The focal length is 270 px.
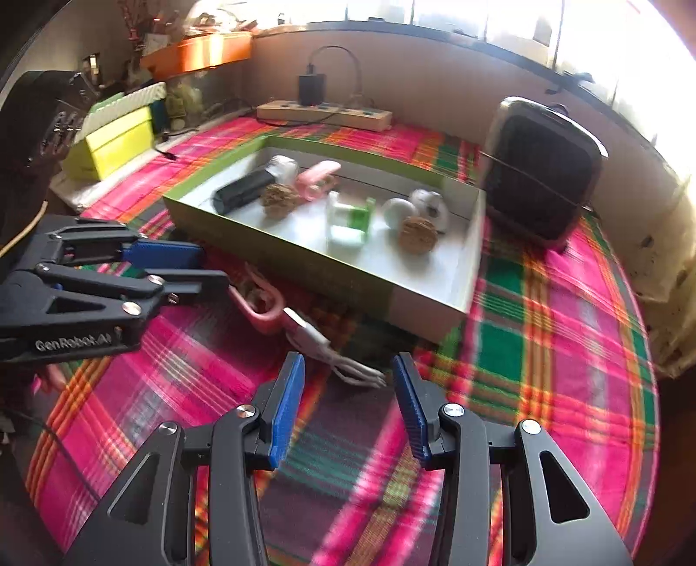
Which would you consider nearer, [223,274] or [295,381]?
[295,381]

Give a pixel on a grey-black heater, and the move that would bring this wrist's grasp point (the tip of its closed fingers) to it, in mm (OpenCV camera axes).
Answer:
(540, 174), offset (169, -139, 44)

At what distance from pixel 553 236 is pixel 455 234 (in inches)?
4.05

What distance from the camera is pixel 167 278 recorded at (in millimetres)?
110

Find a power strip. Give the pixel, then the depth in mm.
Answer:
[322, 114], 390 mm

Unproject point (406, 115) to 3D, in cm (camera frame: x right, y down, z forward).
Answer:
(12.1, -35.0, 44.1)

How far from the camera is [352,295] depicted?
5.97 inches

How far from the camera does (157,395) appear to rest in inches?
4.57

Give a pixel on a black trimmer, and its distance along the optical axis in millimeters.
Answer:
(244, 192), 203 millimeters

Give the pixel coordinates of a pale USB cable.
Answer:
(331, 353)

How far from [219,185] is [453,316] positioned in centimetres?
24.1

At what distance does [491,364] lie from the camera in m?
0.142

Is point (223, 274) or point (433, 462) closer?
point (433, 462)

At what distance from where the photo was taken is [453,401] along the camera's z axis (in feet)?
0.420

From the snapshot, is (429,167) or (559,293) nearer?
(559,293)

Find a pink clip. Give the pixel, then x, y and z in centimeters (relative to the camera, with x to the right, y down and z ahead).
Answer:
(261,309), at (-4.7, 1.0, 14.5)

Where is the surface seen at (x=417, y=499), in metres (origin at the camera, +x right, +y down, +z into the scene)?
(0.034, 0.098, 0.096)

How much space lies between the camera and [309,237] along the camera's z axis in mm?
199

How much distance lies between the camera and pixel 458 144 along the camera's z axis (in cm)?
39.6

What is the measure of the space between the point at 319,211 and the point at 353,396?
15.4cm

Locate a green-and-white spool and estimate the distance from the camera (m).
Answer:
[348,220], 0.184 m

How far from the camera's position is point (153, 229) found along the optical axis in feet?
0.674

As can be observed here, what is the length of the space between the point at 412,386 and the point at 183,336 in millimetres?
134
